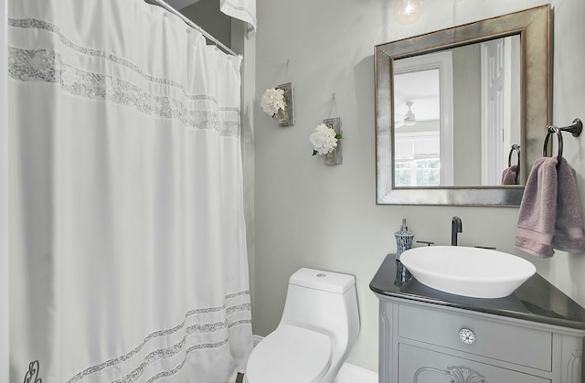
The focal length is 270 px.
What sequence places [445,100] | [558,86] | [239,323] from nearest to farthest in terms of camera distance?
[558,86] < [445,100] < [239,323]

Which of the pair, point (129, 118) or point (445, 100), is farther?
point (445, 100)

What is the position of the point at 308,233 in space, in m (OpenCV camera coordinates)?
(0.10, 0.28, 1.77)

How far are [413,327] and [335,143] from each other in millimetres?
998

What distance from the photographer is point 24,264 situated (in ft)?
2.80

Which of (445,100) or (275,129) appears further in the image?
(275,129)

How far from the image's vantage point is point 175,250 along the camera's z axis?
1296 mm

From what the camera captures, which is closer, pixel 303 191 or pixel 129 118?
pixel 129 118

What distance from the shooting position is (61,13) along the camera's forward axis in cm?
92

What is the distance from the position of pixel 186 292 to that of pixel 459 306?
119 centimetres

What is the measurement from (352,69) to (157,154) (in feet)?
3.87

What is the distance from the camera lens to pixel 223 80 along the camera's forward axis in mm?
1629

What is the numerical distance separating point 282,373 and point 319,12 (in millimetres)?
1987

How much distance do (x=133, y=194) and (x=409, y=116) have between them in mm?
1397

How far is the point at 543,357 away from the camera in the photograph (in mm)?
810

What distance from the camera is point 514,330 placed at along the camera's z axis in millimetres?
844

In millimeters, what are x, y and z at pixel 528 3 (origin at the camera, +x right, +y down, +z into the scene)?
(1051, -837, 1202)

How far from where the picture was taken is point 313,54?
1.73 meters

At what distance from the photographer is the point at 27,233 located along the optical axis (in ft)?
2.83

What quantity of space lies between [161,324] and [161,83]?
1.12 meters

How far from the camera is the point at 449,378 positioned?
91 cm

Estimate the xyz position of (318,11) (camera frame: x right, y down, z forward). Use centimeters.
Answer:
(16, -114, 171)

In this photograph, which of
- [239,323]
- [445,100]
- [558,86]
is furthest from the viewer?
[239,323]
